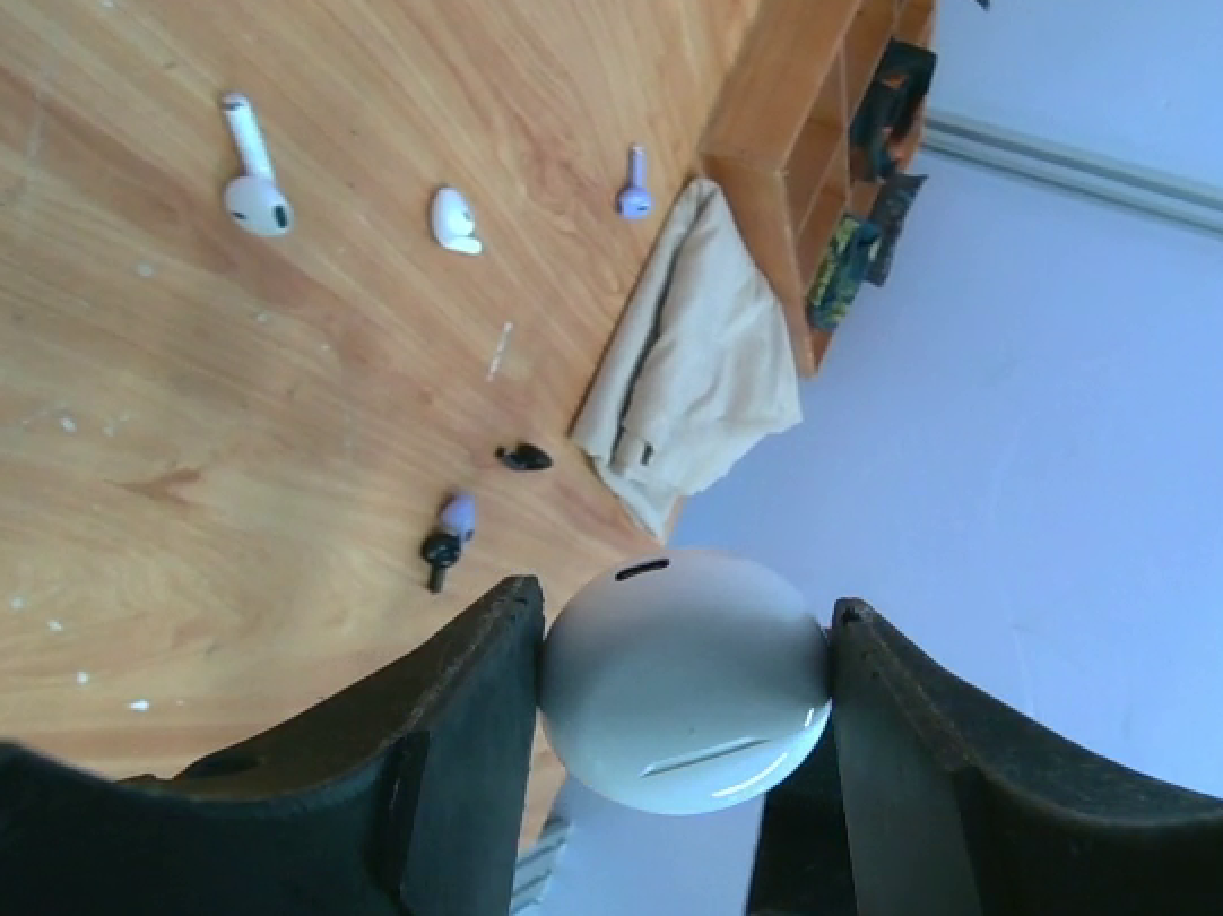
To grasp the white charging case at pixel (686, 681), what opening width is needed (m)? 0.046 m.
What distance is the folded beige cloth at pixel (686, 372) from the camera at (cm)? 51.4 cm.
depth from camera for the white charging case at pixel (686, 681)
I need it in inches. 5.4 in.
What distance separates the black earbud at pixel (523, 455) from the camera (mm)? 418 mm.
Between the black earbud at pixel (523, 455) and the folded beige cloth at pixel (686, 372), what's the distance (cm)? 13.4 cm.
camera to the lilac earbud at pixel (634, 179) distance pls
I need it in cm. 41.8 cm.
